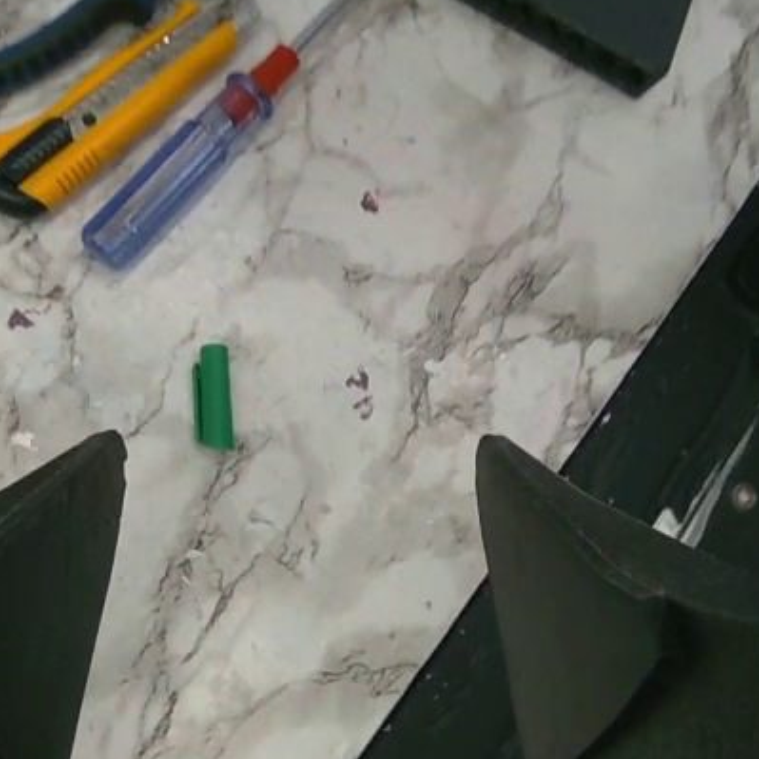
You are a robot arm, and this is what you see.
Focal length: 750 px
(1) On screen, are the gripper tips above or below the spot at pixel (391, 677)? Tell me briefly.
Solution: In the photo, the gripper tips are above the spot at pixel (391, 677).
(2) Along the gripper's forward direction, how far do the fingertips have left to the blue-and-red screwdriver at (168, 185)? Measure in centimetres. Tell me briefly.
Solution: 16cm from the fingertips.
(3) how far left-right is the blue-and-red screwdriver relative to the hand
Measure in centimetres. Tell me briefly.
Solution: Approximately 6cm to the left.
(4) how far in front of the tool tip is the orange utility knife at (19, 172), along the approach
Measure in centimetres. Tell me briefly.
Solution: 15cm in the pointing direction.
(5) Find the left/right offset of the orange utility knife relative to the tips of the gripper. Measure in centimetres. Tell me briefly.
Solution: I'd say 11cm to the left.
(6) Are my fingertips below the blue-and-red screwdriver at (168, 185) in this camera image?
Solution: Yes.
